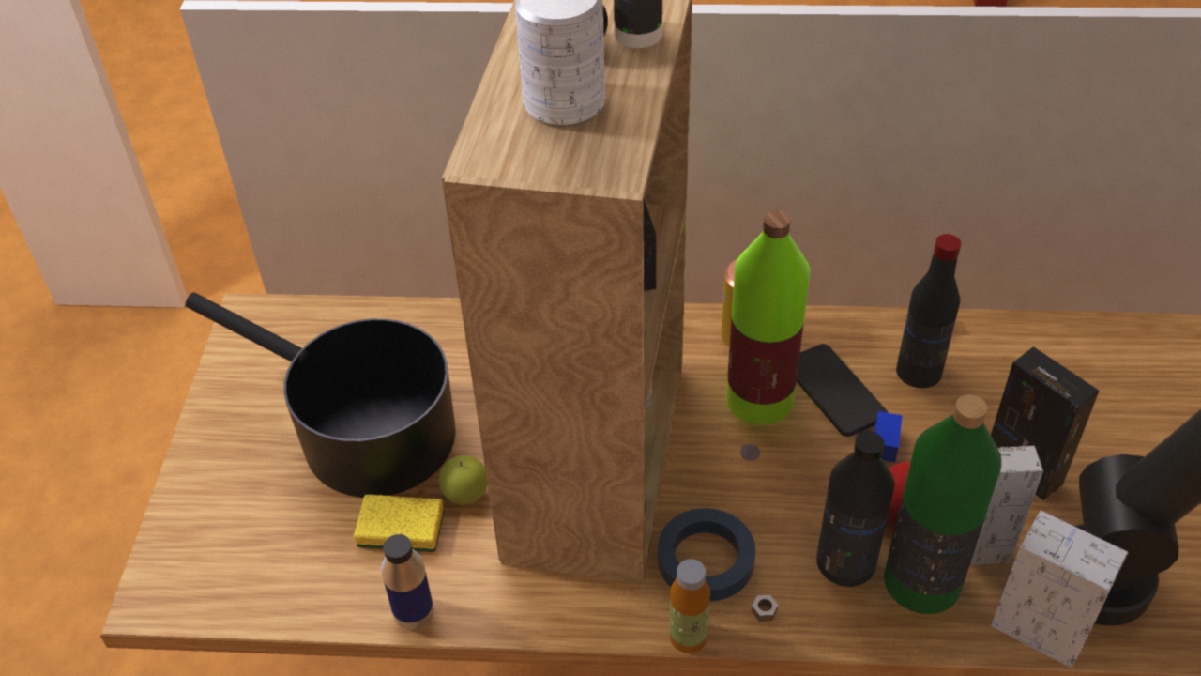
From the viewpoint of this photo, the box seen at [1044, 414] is 4.9 ft away.
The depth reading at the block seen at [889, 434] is 5.2 ft.
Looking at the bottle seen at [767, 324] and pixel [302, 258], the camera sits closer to the bottle seen at [767, 324].
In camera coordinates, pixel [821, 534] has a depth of 4.8 ft.
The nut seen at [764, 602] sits 4.8 ft from the camera.
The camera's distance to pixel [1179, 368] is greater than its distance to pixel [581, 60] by 2.0 ft.
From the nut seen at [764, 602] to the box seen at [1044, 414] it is 1.3 ft.
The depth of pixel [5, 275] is 9.1 ft.
